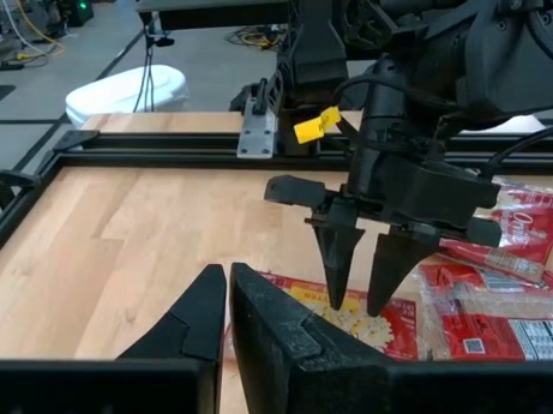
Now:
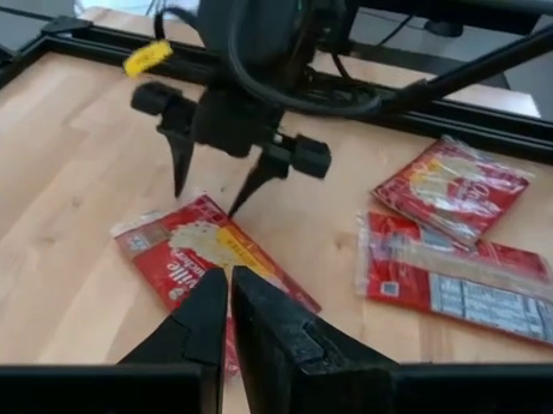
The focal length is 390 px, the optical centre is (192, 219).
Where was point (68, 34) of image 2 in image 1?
[79, 147]
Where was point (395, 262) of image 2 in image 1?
[466, 315]
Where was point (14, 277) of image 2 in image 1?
hidden
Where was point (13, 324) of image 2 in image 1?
out of view
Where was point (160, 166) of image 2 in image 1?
[200, 262]
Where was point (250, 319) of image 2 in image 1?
on the gripper
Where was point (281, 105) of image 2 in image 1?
moved
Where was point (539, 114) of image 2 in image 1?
[545, 128]
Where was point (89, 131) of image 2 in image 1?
[122, 239]
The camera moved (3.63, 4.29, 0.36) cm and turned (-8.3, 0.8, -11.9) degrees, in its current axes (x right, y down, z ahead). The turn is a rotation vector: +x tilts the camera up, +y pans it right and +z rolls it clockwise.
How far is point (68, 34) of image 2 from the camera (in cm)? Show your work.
Match in image 1: (79, 147)
Lens distortion: small
With the camera's turn undone = (79, 147) rotated by (8.3, -0.8, 11.9) degrees = (92, 63)
Shift in y = 63 − 34 = 29 px
Pixels from centre = 63 − 219 = -156 px
Depth = (focal length × move down − pixels from centre × move ahead) / shift = (390 × 4.29 − (-156) × 0.36) / 29 = (1673.1 − (-56.16)) / 29 = 1729.26 / 29 = 59.6 cm
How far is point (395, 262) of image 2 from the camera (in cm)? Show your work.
Match in image 1: (466, 315)
Lens distortion: small
With the camera's turn undone = (466, 315) rotated by (8.3, -0.8, 11.9) degrees = (430, 308)
Shift in y = 308 − 262 = 46 px
Pixels from centre = 308 − 219 = 89 px
Depth = (focal length × move down − pixels from centre × move ahead) / shift = (390 × 4.29 − 89 × 0.36) / 46 = (1673.1 − 32.04) / 46 = 1641.06 / 46 = 35.7 cm
